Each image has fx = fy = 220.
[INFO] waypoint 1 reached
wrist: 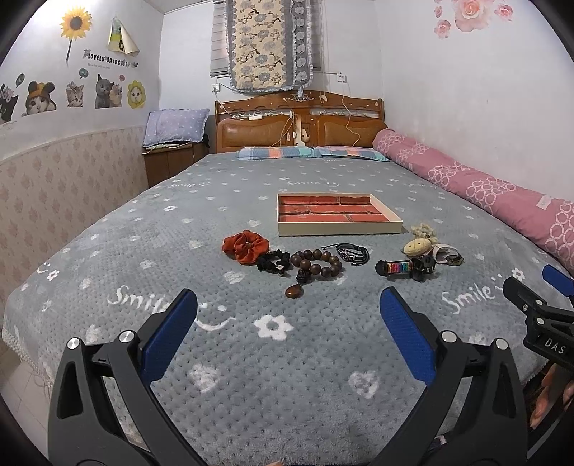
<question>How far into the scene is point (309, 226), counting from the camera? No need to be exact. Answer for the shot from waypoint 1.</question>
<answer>~52 centimeters</answer>
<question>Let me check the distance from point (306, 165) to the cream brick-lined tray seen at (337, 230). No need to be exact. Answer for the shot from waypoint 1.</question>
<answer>~96 centimeters</answer>
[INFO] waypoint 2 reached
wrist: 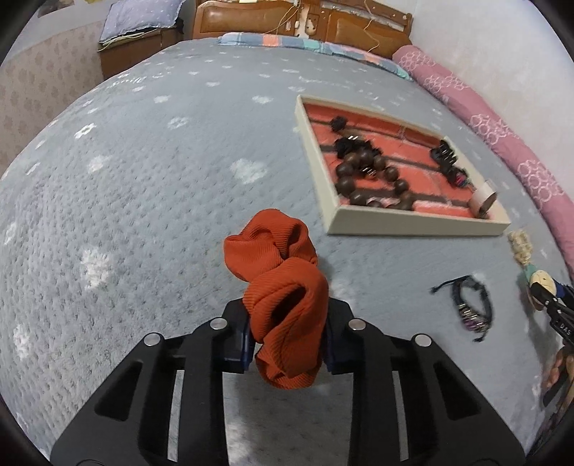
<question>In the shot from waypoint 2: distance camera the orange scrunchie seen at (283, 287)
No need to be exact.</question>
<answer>~8 centimeters</answer>
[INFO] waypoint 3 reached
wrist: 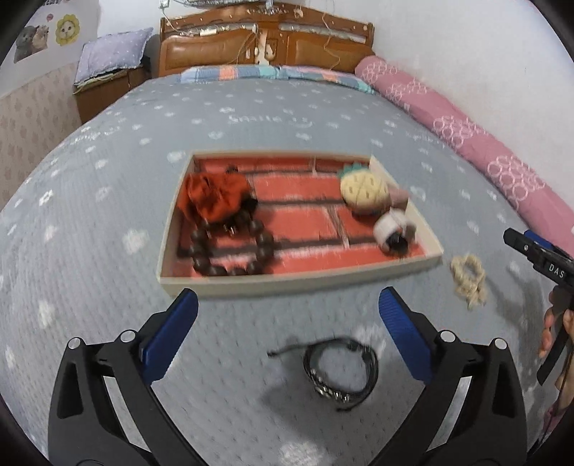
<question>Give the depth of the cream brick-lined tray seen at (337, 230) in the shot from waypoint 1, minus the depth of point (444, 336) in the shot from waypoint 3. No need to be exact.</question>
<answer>47 centimeters</answer>
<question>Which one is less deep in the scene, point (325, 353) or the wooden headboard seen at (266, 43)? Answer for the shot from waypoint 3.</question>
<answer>point (325, 353)</answer>
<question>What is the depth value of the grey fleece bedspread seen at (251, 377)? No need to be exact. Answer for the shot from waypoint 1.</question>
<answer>~21 centimeters</answer>
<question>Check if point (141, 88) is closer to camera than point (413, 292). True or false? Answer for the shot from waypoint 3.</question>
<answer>false</answer>
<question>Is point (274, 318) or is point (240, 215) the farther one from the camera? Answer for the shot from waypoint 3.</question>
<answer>point (240, 215)</answer>
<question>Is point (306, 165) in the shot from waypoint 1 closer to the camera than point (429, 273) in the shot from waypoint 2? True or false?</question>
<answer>false</answer>
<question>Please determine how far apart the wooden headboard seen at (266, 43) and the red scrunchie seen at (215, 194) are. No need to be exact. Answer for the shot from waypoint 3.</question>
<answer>~172 centimeters</answer>
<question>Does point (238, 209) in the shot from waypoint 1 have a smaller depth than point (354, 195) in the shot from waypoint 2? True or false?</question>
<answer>false</answer>
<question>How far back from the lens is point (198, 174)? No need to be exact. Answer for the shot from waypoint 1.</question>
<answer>~123 centimeters</answer>
